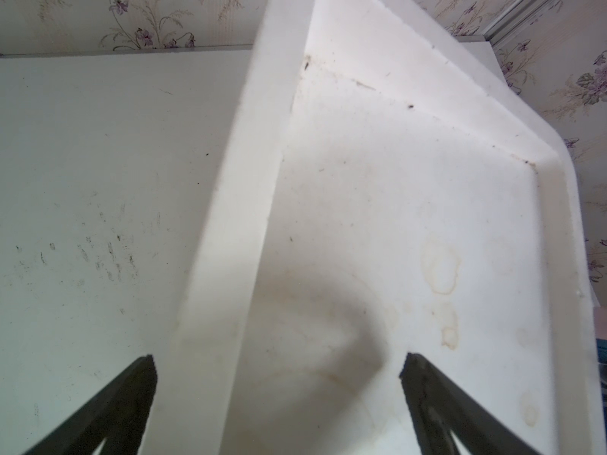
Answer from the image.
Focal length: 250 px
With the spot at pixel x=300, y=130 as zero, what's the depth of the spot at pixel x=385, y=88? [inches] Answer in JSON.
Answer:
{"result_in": 0.9}
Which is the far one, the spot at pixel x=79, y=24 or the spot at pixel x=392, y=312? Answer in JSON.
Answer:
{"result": "spot at pixel x=79, y=24"}
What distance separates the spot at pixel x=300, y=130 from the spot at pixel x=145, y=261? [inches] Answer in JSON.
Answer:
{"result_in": 10.7}
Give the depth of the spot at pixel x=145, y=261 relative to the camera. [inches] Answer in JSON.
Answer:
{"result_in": 11.3}
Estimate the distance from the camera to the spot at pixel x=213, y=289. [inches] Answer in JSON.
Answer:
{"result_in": 2.8}
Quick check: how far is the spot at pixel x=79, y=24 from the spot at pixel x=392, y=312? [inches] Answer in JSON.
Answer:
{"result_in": 17.8}
